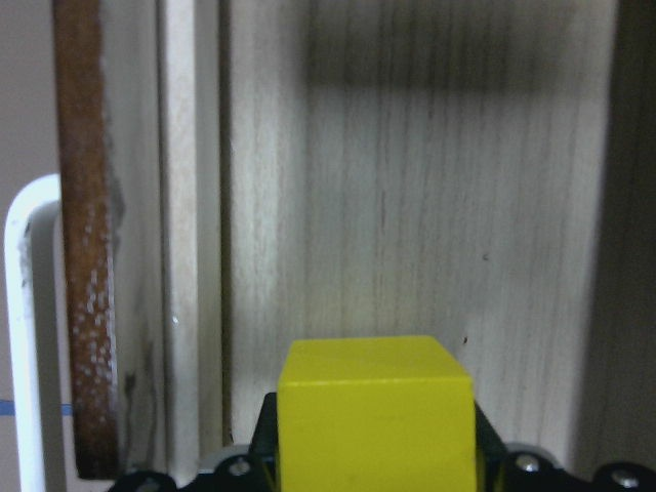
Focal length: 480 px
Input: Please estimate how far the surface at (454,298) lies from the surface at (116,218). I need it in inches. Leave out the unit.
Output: 4.7
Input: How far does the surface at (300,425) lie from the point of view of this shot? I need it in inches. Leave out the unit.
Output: 4.8
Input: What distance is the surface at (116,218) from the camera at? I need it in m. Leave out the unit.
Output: 0.093
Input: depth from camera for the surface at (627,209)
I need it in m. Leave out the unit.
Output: 0.171
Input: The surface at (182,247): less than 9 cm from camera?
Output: No.
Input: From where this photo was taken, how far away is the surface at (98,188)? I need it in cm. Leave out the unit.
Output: 9.0
